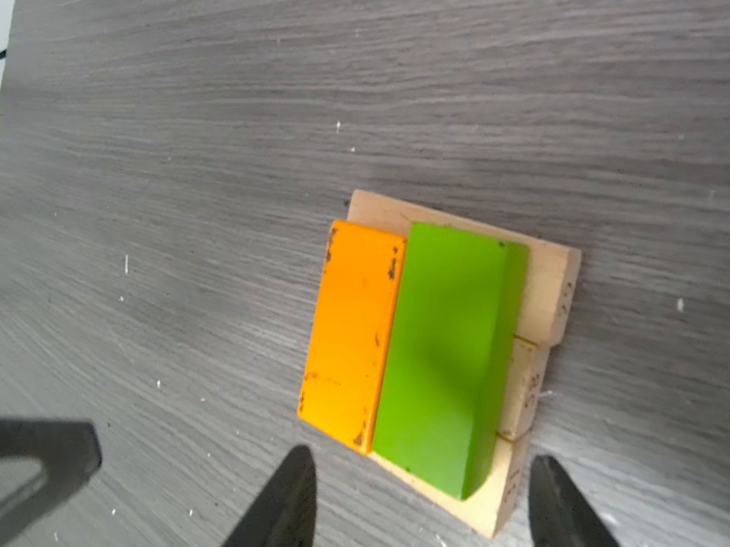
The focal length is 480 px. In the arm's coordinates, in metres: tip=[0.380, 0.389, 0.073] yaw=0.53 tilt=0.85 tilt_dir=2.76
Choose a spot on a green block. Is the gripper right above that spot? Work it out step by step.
Green block: at (439, 409)
Going straight down, the gripper lands at: (475, 444)
Gap right in the picture ≈ -0.009 m
Gap up in the picture ≈ 0.006 m
Picture right, in the arm's axes = (cos(yaw), sin(yaw)) = (cos(0.53), sin(0.53)) = (0.863, 0.506)
Picture up, in the arm's axes = (-sin(yaw), cos(yaw)) = (-0.506, 0.863)
Move = gap right × picture right + gap up × picture up = -0.009 × (0.863, 0.506) + 0.006 × (-0.506, 0.863) = (-0.011, 0.001) m
New position = tip + move = (0.380, 0.389) + (-0.011, 0.001) = (0.369, 0.390) m
Distance to move = √((-0.011)² + 0.001²) = 0.011 m
Lined up (within 0.02 m)? 0.011 < 0.02, so yes
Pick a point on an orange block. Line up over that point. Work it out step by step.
Orange block: at (364, 260)
Going straight down, the gripper lands at: (475, 444)
Gap right in the picture ≈ -0.032 m
Gap up in the picture ≈ 0.042 m
Picture right, in the arm's axes = (cos(yaw), sin(yaw)) = (cos(0.53), sin(0.53)) = (0.863, 0.506)
Picture up, in the arm's axes = (-sin(yaw), cos(yaw)) = (-0.506, 0.863)
Move = gap right × picture right + gap up × picture up = -0.032 × (0.863, 0.506) + 0.042 × (-0.506, 0.863) = (-0.049, 0.020) m
New position = tip + move = (0.380, 0.389) + (-0.049, 0.020) = (0.331, 0.409) m
Distance to move = √((-0.049)² + 0.020²) = 0.053 m
Lined up already (within 0.02 m)? 0.053 ≥ 0.02, so no
